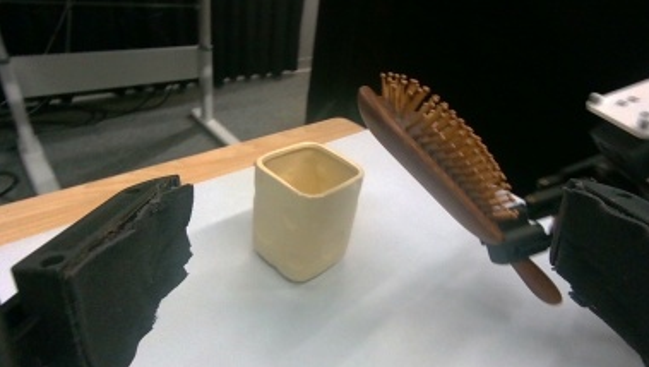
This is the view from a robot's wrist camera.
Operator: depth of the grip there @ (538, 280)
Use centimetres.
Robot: About 28.3 centimetres.
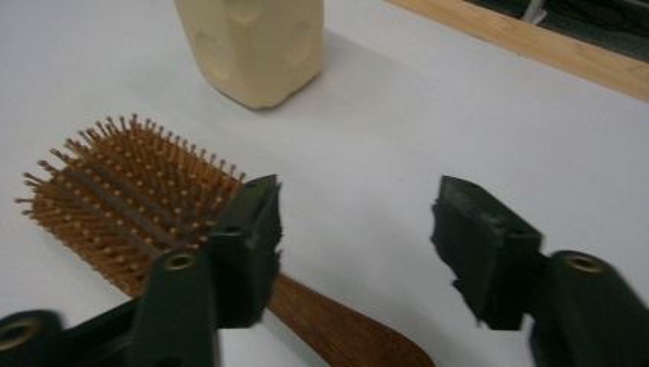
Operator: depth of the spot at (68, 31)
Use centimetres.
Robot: About 32.6 centimetres.
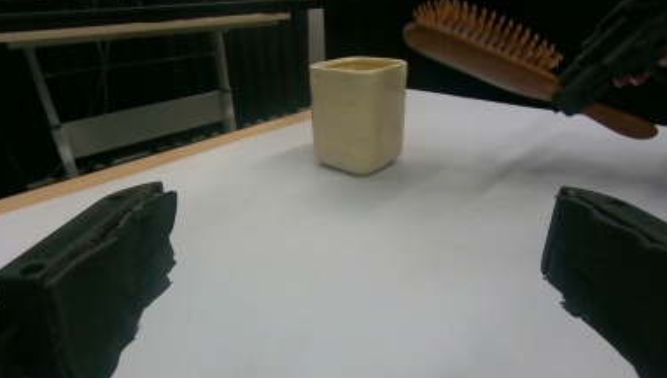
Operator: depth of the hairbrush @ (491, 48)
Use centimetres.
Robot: About 31.1 centimetres.
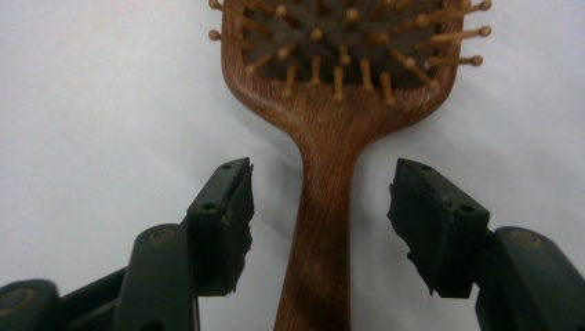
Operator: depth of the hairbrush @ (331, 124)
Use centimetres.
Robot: About 9.0 centimetres.
